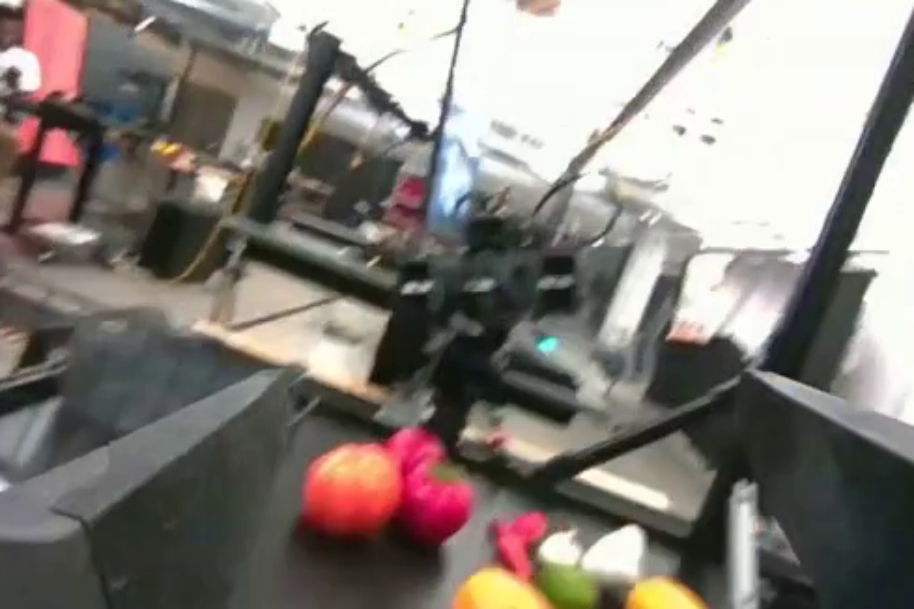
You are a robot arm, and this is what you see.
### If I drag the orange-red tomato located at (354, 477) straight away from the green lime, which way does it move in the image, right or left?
Left

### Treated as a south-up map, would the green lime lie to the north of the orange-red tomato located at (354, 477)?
Yes

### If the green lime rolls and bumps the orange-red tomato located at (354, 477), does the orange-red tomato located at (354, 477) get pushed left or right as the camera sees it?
Left

